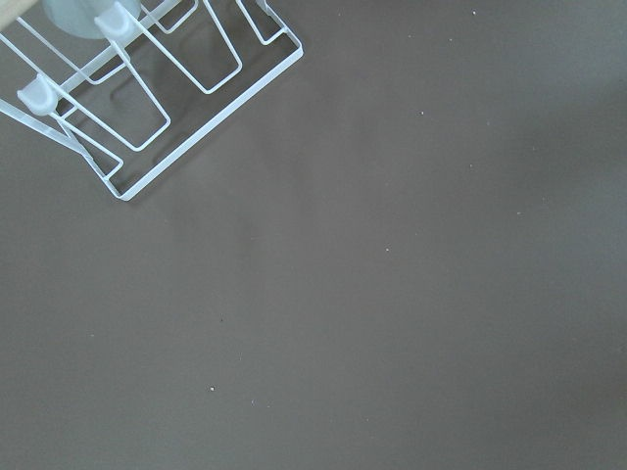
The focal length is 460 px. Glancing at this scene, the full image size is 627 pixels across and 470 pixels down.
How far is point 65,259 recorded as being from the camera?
436 millimetres

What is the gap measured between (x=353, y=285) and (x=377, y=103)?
173 millimetres

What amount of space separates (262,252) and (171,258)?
86 millimetres

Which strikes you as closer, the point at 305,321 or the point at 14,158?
the point at 305,321

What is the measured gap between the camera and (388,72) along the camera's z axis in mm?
433

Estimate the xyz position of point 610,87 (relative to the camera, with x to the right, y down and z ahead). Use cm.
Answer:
(27.2, -13.8, 41.5)

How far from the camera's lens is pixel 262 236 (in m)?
0.42

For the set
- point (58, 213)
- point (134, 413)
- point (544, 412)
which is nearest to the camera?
point (544, 412)

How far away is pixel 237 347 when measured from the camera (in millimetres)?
413

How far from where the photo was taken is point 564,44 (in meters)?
0.42

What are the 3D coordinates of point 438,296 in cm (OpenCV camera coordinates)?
(11.0, 5.2, 40.5)

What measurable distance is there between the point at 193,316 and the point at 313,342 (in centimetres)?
11.2

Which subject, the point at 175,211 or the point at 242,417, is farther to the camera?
the point at 175,211

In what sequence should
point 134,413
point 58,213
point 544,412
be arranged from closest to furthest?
point 544,412 → point 134,413 → point 58,213

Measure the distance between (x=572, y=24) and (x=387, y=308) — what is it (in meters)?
0.32

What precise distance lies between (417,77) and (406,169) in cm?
9.0

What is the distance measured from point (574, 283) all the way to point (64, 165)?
488mm

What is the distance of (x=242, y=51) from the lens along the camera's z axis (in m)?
0.45

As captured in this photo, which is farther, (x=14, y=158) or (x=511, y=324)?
(x=14, y=158)

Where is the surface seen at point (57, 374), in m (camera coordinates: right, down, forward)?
(-0.239, 0.127, 0.423)

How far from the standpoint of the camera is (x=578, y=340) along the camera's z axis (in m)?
0.39

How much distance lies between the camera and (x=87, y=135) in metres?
0.45

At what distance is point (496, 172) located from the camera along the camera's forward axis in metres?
0.41
